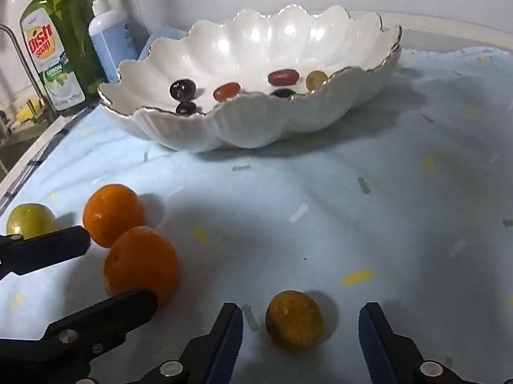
[request] Could you check which is nearer to the camera, the white scalloped bowl at (246, 128) or the small yellow-orange fruit at (293, 319)?
Options: the small yellow-orange fruit | the white scalloped bowl
[reply] the small yellow-orange fruit
[request] Width of the small yellow-orange fruit at (293, 319) please.
Options: 1.0 in | 0.5 in | 0.2 in
[reply] 1.0 in
[request] Tell me the distance between the small yellow-orange fruit at (293, 319) and the white scalloped bowl at (246, 128).
Options: 1.7 in | 2.3 in | 3.3 in | 4.6 in
[reply] 4.6 in
